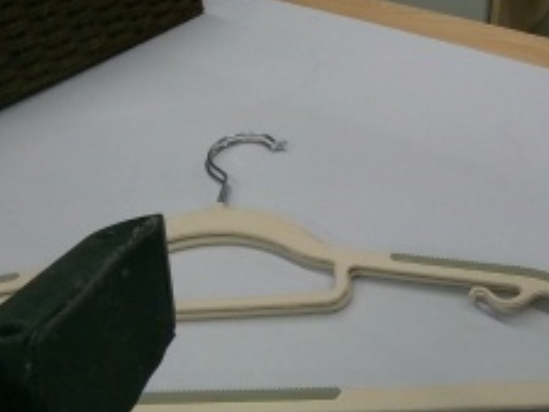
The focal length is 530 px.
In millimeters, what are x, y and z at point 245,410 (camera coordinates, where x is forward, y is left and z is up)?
(228, 11, -86)

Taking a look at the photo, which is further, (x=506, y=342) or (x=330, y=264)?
(x=330, y=264)

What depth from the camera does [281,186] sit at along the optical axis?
1.116 feet

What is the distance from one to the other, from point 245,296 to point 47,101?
0.286m

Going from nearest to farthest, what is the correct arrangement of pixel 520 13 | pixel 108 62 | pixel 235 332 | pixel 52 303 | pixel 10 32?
pixel 52 303 → pixel 235 332 → pixel 10 32 → pixel 108 62 → pixel 520 13

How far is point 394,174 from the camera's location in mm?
330

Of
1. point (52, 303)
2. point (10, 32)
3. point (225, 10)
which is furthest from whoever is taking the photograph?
point (225, 10)

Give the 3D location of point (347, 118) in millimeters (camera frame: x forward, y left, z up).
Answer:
(387, -55, 65)

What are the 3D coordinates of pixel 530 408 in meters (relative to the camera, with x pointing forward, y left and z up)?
(0.204, -0.105, -0.084)

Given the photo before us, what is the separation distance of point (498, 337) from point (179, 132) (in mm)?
269

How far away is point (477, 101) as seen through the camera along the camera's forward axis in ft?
1.240

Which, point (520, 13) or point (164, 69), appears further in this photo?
point (520, 13)

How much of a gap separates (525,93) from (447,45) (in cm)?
10.0

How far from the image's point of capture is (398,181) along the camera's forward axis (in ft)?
1.064

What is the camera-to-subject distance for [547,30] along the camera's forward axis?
166.0 cm

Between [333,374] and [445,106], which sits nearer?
[333,374]

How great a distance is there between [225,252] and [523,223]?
167 millimetres

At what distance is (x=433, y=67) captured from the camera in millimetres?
423

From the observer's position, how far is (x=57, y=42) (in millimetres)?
473

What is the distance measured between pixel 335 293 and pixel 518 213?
118 millimetres

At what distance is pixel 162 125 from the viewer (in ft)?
1.365

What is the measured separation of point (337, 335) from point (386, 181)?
0.115 metres

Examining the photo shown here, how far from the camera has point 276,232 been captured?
0.305 meters
